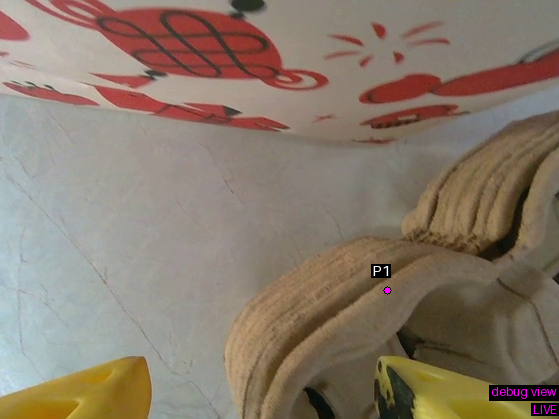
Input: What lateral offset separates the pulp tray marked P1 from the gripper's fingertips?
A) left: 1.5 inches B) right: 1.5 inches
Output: B
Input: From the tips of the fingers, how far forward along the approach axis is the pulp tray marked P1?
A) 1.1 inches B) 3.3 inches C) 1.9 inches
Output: A
